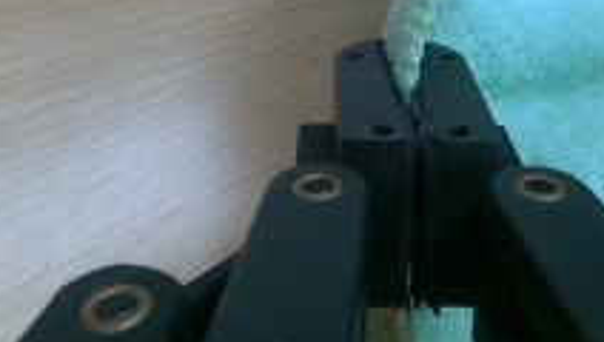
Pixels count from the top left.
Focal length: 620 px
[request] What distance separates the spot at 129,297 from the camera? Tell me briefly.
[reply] 6.6 centimeters or so.
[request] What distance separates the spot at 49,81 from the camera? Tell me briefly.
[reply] 13.3 centimeters or so.
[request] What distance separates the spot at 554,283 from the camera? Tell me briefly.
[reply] 6.1 centimeters or so.
